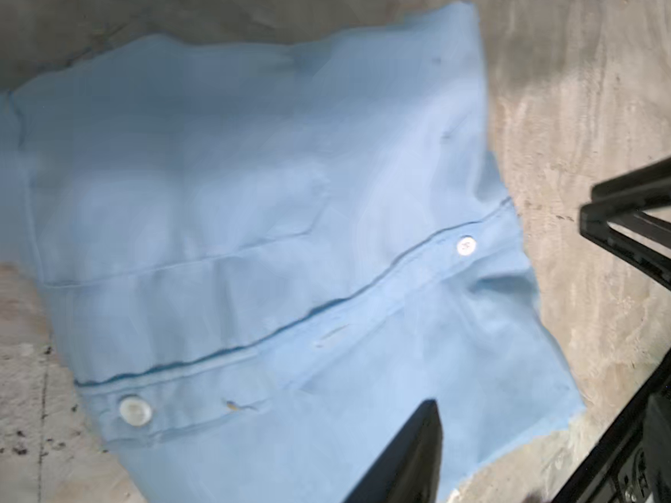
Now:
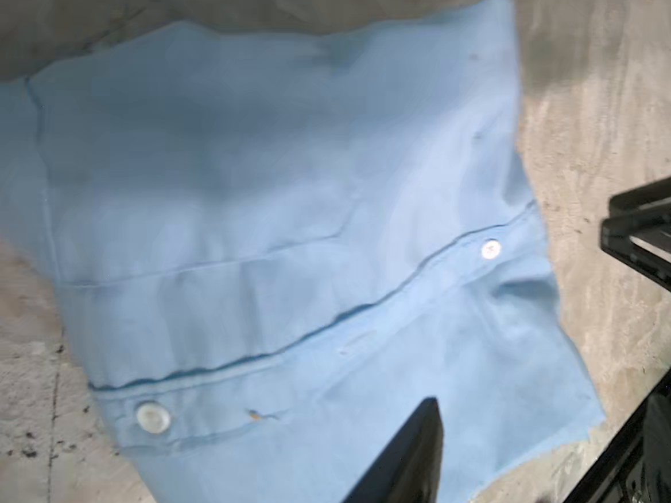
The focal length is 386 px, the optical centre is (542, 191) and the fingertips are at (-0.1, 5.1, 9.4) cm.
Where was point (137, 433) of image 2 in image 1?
[120, 426]
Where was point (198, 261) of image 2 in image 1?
[173, 260]
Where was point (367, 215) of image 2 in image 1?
[337, 213]
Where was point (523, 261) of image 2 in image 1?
[500, 257]
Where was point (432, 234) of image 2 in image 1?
[405, 231]
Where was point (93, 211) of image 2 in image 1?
[73, 214]
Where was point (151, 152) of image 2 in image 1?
[126, 157]
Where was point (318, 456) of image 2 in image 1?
[298, 446]
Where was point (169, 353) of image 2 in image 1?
[148, 348]
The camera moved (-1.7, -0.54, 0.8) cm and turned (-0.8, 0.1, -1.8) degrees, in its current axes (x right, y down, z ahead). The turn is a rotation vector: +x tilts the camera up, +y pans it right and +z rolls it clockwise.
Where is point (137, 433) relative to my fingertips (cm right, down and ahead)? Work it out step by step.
In image 1: (120, 426)
Lens distortion: small
Corrected for the turn = (120, 426) rotated by (0.8, -0.1, 1.8) degrees = (115, 406)
Disparity in y = 406 - 433 = -27 px
Pixels from centre = 406 - 191 = 215 px
Depth = (focal length × move down - pixels from centre × move ahead) / disparity = (386 × (-0.54) - 215 × 0.8) / (-27) = (-208.44 - 172) / (-27) = -380.44 / (-27) = 14.1 cm
Right of the camera ≈ -14.9 cm
Down from the camera ≈ 8.3 cm
From the fingertips = (right, down, depth) - fingertips = (-14.9, 8.3, 14.1) - (-0.1, 5.1, 9.4) = (-14.8, 3.2, 4.7) cm
Between the fingers? no
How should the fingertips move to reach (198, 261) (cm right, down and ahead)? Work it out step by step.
In image 1: (173, 260)
Lens distortion: small
Corrected for the turn = (173, 260) rotated by (0.8, -0.1, 1.8) degrees = (171, 243)
Disparity in x = 171 - 198 = -27 px
Pixels from centre = 171 - 542 = -371 px
Depth = (focal length × move right - pixels from centre × move ahead) / disparity = (386 × (-1.7) - (-371) × 0.8) / (-27) = (-656.2 - (-296.8)) / (-27) = -359.4 / (-27) = 13.3 cm
Right of the camera ≈ -11.9 cm
Down from the camera ≈ 2.2 cm
From the fingertips = (right, down, depth) - fingertips = (-11.9, 2.2, 13.3) - (-0.1, 5.1, 9.4) = (-11.8, -2.9, 3.9) cm
Between the fingers? no
